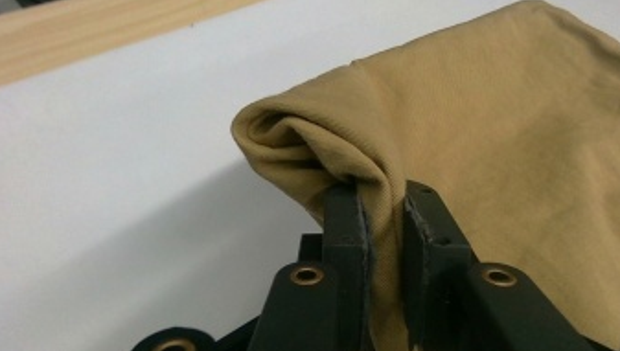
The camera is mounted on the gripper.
Find the depth of the tabletop at <91, 179>. No need to be exact.
Answer: 8in
Which is nearer in depth, the point at <365, 276> or the point at <133, 329>?
Answer: the point at <365, 276>
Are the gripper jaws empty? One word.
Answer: No
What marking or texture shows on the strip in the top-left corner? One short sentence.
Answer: It has a light wood-grain look.
Estimate depth: the point at <584, 63>. No need to be exact.
Answer: 7in
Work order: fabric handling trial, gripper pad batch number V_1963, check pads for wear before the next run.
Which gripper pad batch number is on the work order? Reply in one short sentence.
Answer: The gripper pad batch number is V_1963.
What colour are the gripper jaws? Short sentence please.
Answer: The gripper jaws are black.
